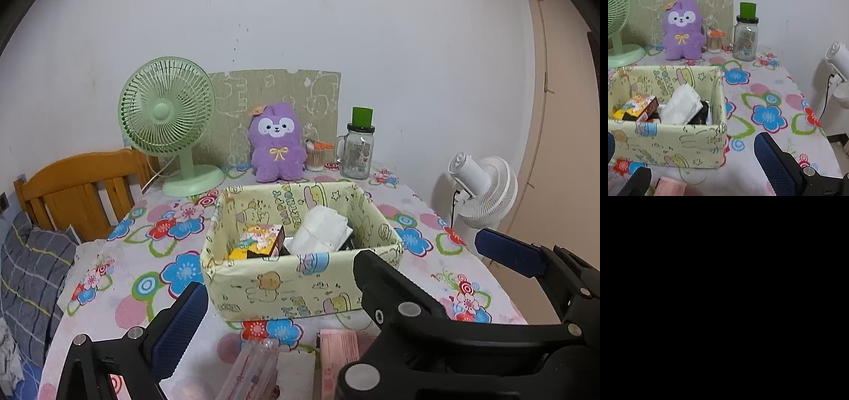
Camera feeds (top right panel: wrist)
the fabric storage box at (656,140) distance from lens	20.3 cm
the surface at (673,189) observed depth	21.5 cm
the flowered counter at (771,88) camera depth	45.7 cm
closer one (the surface at (712,147), the surface at (804,42))	the surface at (712,147)
farther item, the surface at (736,41) vs the surface at (824,104)	the surface at (824,104)
